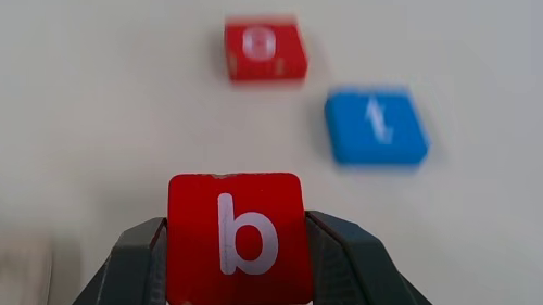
Does moving the red block seen at (237, 244) to where the blue block seen at (375, 128) is mean moving it farther from the camera or closer to the camera?
[A] farther
[B] closer
[A]

Considering the gripper fingers open to 5.5 centimeters, is the blue block seen at (375, 128) too wide to fit between them?
[A] Yes
[B] No
[B]

I'm trying to figure out the layout here. Is the blue block seen at (375, 128) on the left or the right of the red block seen at (237, 244) in the photo?
[A] left
[B] right
[B]

When the blue block seen at (375, 128) is moved to the red block seen at (237, 244), is the motion up or down in the image?
[A] up
[B] down
[B]

